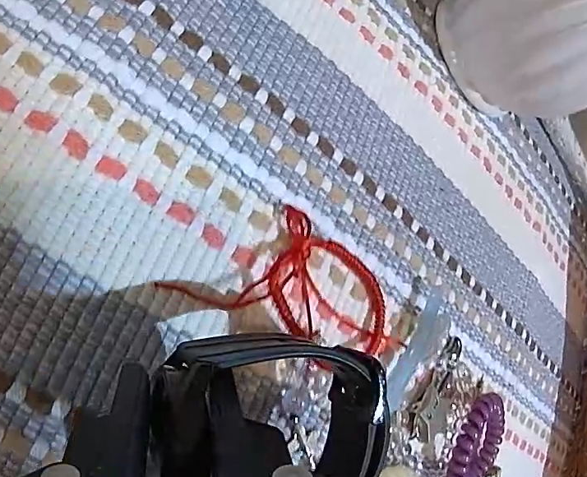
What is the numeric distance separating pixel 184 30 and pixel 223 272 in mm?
83

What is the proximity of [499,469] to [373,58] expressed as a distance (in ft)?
0.746

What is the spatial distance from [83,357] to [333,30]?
0.163 metres

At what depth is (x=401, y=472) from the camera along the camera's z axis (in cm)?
18.7

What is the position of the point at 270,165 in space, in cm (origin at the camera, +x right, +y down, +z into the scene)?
(-0.8, -2.5, 17.5)

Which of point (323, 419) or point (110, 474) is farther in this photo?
point (323, 419)

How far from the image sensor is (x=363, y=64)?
0.698 ft

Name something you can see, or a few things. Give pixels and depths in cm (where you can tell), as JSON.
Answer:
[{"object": "black watch", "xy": [339, 403]}, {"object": "red cord bracelet", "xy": [311, 279]}, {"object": "white ribbed vase", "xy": [556, 25], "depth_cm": 19.4}]

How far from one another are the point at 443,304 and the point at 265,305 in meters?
0.101

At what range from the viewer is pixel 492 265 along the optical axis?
0.847ft

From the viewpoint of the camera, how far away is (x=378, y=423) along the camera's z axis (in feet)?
0.396

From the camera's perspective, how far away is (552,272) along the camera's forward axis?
309 mm

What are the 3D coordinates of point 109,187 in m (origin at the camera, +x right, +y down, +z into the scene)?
(-0.052, -0.015, 0.138)

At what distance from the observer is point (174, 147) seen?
0.152 metres

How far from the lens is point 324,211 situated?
0.188 metres

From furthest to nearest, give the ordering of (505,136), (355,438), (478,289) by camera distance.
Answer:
(505,136), (478,289), (355,438)

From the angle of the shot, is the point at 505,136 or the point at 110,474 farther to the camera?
the point at 505,136

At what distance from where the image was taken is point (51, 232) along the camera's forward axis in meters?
0.126
